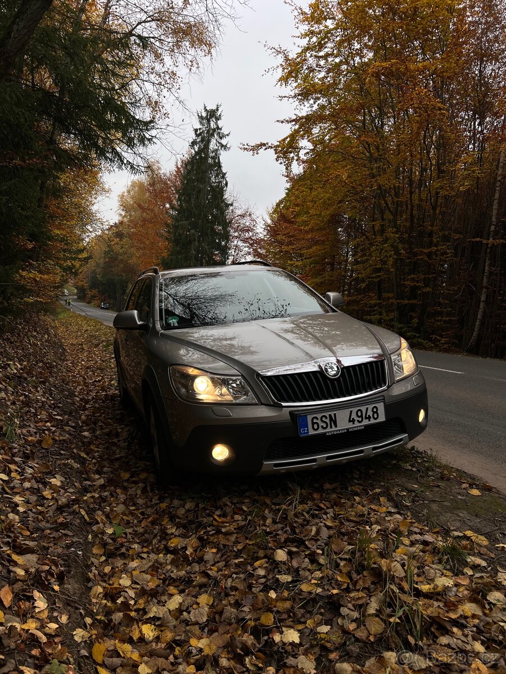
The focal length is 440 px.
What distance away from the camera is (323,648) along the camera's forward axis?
2010mm

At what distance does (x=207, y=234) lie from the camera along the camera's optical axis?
33625 millimetres

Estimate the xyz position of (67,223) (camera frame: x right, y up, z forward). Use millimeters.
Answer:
(-6468, 3975, 15320)

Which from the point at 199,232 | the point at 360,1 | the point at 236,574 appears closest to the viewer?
the point at 236,574

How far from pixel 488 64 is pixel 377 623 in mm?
16746

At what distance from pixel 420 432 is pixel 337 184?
1399 cm

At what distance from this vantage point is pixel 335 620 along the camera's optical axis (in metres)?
2.15

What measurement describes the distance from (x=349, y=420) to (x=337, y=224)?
18.5m

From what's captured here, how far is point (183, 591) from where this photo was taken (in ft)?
8.32

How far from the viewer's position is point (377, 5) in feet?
44.1

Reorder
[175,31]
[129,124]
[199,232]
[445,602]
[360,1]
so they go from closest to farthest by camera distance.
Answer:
1. [445,602]
2. [129,124]
3. [175,31]
4. [360,1]
5. [199,232]

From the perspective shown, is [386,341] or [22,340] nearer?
[386,341]

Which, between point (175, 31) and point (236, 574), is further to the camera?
point (175, 31)

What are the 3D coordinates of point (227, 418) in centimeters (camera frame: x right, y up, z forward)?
(-16, -54, 289)

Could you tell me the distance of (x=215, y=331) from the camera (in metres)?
3.67

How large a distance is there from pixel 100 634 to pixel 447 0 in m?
16.4

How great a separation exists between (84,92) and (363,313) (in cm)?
1633

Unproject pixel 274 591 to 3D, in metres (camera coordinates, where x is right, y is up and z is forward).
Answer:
(0.11, -1.38, 2.39)

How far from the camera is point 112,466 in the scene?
428cm

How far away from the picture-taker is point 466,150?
14438mm

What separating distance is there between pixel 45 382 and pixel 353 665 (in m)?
6.28

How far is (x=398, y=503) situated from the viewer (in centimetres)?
309
